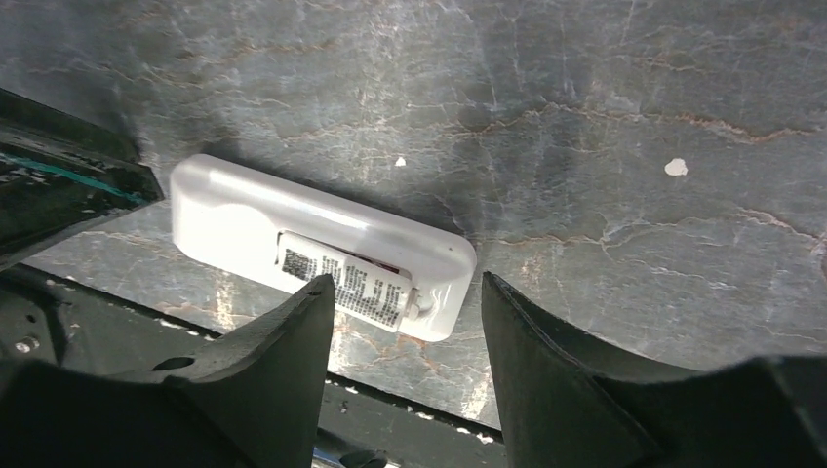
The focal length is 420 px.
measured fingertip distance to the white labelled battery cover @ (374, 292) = 19 millimetres
